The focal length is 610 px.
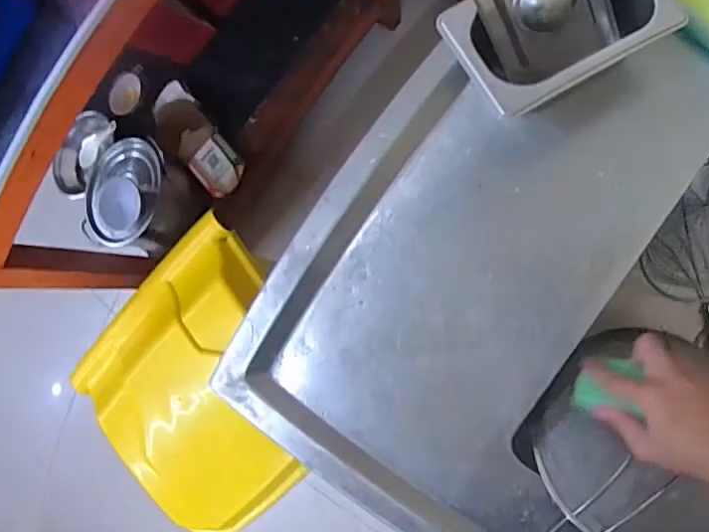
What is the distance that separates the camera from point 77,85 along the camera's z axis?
75.9 centimetres

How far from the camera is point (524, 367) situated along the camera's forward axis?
0.525 metres

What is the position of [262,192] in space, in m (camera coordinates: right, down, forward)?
(-0.238, -0.182, 1.529)

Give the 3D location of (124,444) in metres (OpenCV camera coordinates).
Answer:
(-0.405, 0.275, 0.947)

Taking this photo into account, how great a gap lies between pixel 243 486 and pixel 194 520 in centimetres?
12.9

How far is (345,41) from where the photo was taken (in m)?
1.409

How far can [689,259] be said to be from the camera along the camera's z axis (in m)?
0.758

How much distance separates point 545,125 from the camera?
53.2 centimetres

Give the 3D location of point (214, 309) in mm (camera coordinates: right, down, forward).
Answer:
(-213, 60, 900)

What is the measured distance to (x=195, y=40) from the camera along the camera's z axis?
136.6 cm

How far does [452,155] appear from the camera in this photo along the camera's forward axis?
552 millimetres

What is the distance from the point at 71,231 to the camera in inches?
51.34

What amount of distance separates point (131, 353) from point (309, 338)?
510 mm

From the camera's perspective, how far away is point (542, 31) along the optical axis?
1.577 ft
